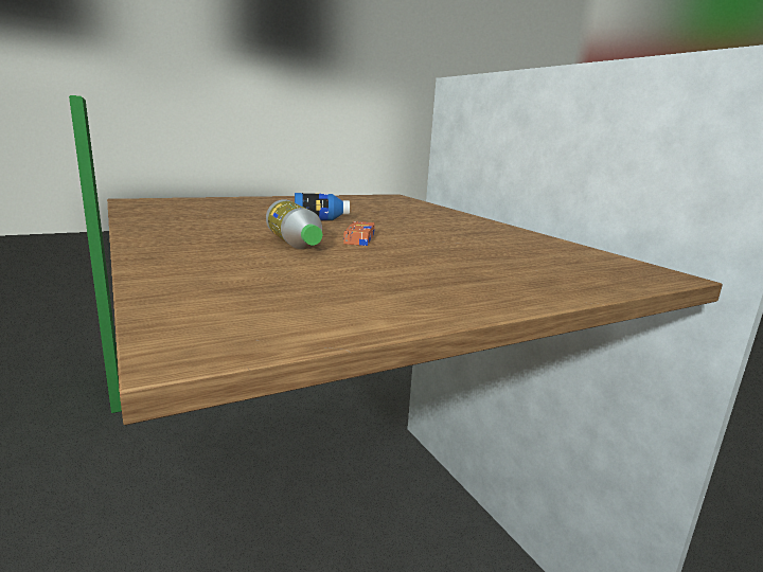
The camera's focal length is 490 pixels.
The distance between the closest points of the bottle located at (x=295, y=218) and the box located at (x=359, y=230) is 47mm.
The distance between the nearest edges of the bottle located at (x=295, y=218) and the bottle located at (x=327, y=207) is 118mm.
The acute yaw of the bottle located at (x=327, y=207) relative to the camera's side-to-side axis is 11°.
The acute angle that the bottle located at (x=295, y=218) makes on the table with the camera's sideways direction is 62°.
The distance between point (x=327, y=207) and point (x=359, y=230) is 183mm.
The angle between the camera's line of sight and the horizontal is 18°.
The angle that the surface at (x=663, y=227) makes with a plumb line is 0°.
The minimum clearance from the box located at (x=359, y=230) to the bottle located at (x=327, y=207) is 98mm.
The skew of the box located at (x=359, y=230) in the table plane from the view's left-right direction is 84°.
